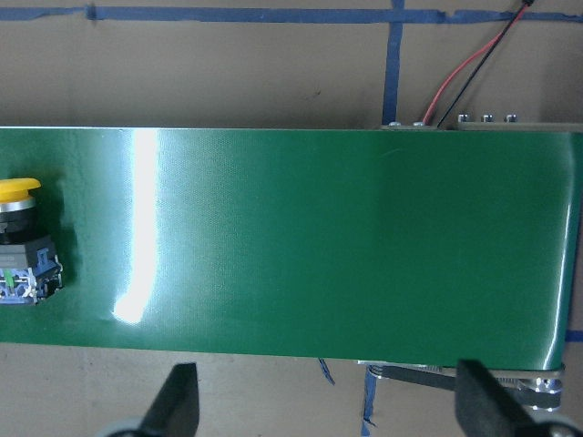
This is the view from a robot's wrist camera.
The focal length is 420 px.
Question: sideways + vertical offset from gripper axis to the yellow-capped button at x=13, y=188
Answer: Move the gripper 0.188 metres to the left and 0.064 metres up.

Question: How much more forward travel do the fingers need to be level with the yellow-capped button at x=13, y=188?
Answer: About 0.112 metres.

